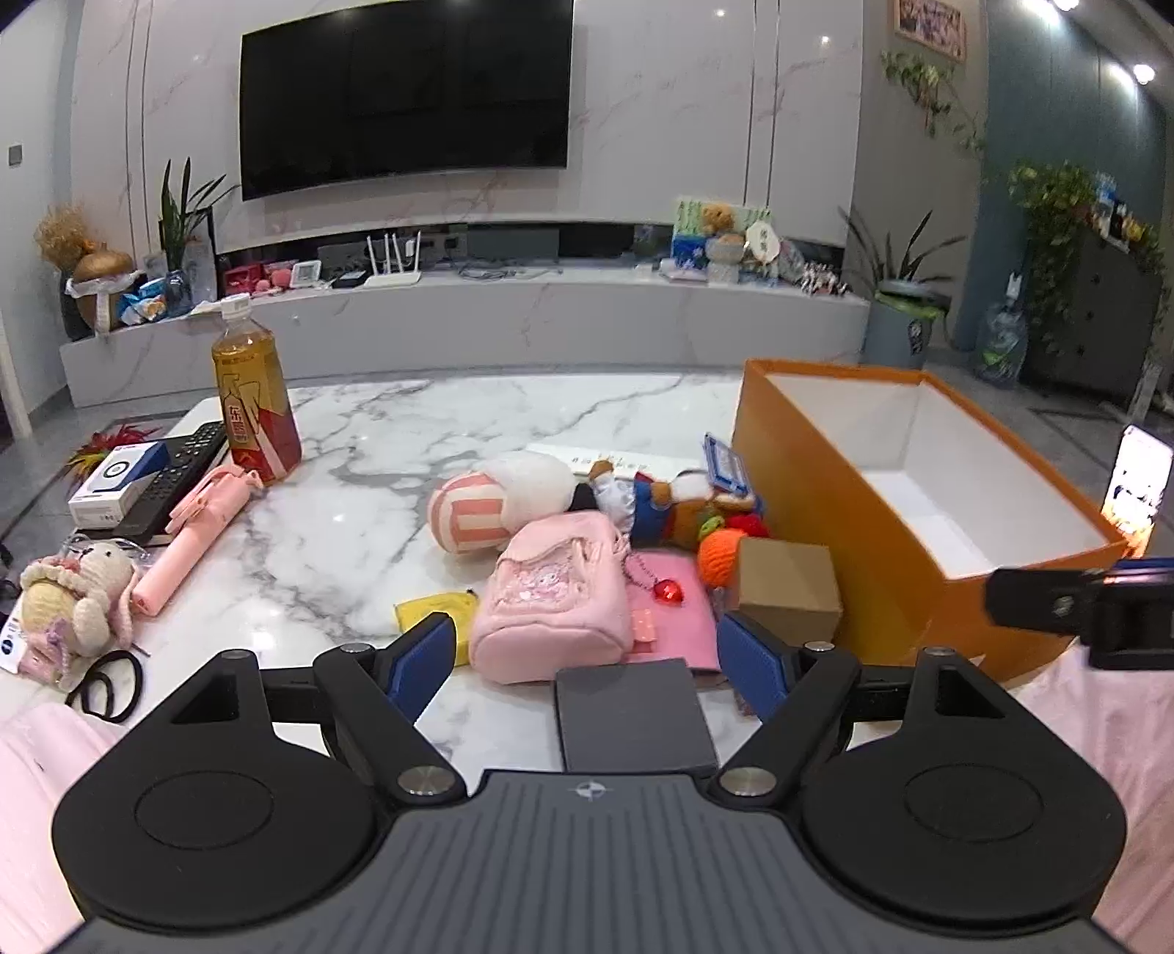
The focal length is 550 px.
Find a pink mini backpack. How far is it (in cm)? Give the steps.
Pixel: (558, 595)
Opposite edges: (480, 603), (626, 592)
Span in the image = √((626 - 480)² + (603 - 592)²) = 146 px
Actual span ≈ 8.6 cm
Depth = focal length · actual span / span in the image = 550 · 8.6 / 146 = 32.4 cm
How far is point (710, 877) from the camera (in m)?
0.044
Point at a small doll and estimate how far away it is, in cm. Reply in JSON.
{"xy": [646, 500], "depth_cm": 39.0}
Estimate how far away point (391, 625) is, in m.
0.342
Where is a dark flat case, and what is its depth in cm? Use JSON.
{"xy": [632, 712], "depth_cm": 25.7}
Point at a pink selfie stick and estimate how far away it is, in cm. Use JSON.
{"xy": [195, 536], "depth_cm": 36.9}
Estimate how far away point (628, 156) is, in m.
1.739
